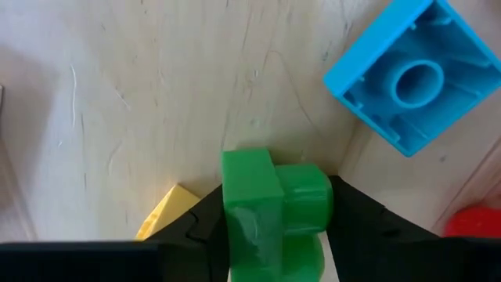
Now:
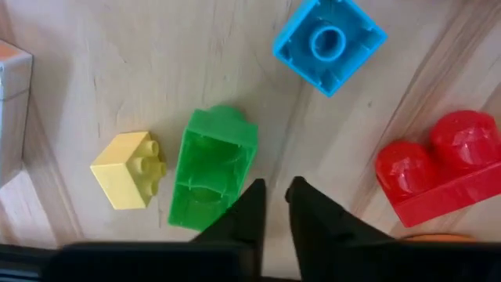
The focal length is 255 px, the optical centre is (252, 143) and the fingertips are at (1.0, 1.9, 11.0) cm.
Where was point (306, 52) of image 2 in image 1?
[375, 94]
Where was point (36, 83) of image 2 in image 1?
[5, 121]
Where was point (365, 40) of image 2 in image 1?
[470, 80]
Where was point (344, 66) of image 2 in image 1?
[431, 116]
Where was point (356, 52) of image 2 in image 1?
[454, 96]
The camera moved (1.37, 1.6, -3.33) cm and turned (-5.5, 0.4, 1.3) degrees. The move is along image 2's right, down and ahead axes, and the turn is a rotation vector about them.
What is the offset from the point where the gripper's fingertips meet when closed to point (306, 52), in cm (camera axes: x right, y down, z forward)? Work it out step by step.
Same point in image 1: (375, 94)
Lens distortion: small
With the camera's turn undone = (375, 94) rotated by (5.5, -0.4, -1.3) degrees = (374, 65)
Parallax in x = 374 - 306 = 68 px
Pixels from centre = 374 - 252 = 122 px
Depth = (focal length * move right - pixels from centre * move ahead) / parallax = (255 * 1.37 - 122 * (-3.33)) / 68 = (349.35 - (-406.26)) / 68 = 755.61 / 68 = 11.1 cm
Right of the camera = (x - centre x) * depth / focal length = (306 - 252) * 11.1 / 255 = 2.4 cm
Down from the camera = (y - centre y) * depth / focal length = (52 - 143) * 11.1 / 255 = -4.0 cm
Offset = (right, down, depth) - fingertips = (2.4, -4.0, 11.1) - (1.0, 1.9, 11.0) = (1.4, -5.9, 0.1) cm
If I closed now, would that point be between the fingertips? no
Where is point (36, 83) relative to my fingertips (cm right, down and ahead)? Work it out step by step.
Same point in image 1: (5, 121)
Lens distortion: small
With the camera's turn undone = (5, 121) rotated by (5.5, -0.4, -1.3) degrees = (-2, 102)
Parallax in x = -2 - 36 = -38 px
Pixels from centre = -2 - 252 = -254 px
Depth = (focal length * move right - pixels from centre * move ahead) / parallax = (255 * 1.37 - (-254) * (-3.33)) / (-38) = (349.35 - 845.82) / (-38) = -496.47 / (-38) = 13.1 cm
Right of the camera ~ -11.3 cm
Down from the camera ~ -3.1 cm
Offset = (right, down, depth) - fingertips = (-11.3, -3.1, 13.1) - (1.0, 1.9, 11.0) = (-12.3, -5.0, 2.1) cm
If I closed now, would that point be between the fingertips? no
